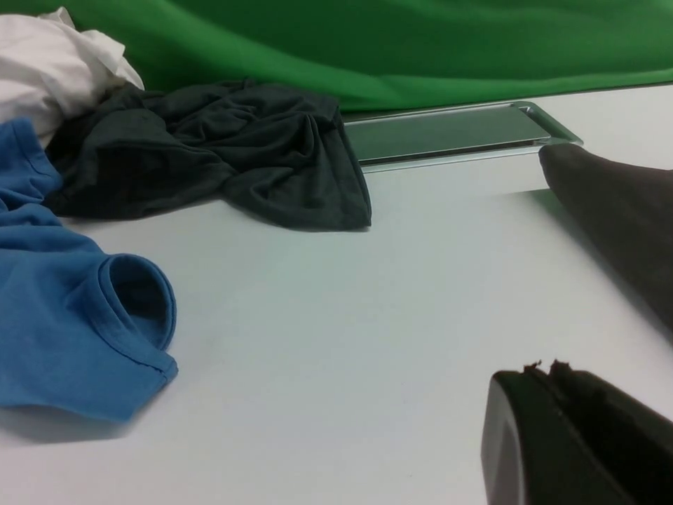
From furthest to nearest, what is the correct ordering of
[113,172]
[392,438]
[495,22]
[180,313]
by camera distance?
[495,22], [113,172], [180,313], [392,438]

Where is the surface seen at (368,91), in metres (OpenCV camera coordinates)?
(0.031, -0.158, 0.627)

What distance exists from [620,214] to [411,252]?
136 millimetres

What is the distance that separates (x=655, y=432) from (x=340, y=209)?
0.380 m

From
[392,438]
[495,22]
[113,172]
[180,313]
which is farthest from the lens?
[495,22]

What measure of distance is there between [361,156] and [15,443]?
0.365m

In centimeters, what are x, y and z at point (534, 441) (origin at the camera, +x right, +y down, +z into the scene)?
(2.9, 2.8, 9.4)

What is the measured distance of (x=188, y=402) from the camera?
12.70 inches

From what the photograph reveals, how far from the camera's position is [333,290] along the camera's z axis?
0.400 meters

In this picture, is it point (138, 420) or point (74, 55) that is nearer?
point (138, 420)

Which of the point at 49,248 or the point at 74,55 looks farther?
the point at 74,55

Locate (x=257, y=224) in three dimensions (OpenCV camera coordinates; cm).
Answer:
(-5.9, -2.1, 47.3)

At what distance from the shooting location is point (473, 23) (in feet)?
2.016

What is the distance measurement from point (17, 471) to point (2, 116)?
296 mm

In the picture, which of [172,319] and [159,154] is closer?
[172,319]

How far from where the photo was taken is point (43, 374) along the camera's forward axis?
305 mm

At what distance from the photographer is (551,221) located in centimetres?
45.9

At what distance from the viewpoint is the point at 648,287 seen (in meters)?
0.381

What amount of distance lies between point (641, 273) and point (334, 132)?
276 mm

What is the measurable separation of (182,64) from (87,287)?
0.304 meters

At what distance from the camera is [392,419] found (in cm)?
30.9

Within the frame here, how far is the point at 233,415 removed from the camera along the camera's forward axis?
1.031 feet

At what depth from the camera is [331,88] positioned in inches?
24.23
